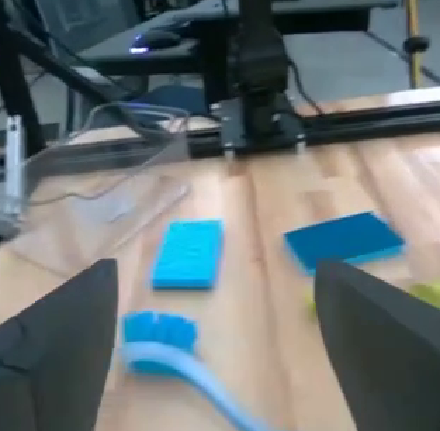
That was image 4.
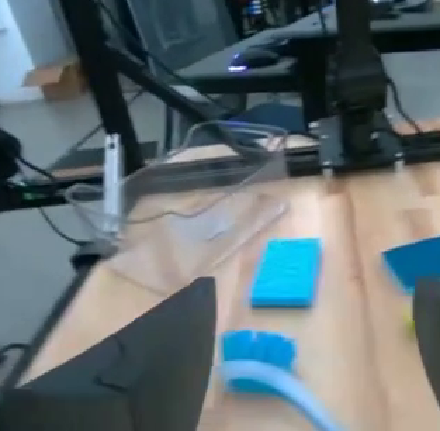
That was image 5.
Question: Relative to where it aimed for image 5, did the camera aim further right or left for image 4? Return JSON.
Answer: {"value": "right"}

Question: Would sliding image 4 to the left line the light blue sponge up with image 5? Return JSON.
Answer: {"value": "no"}

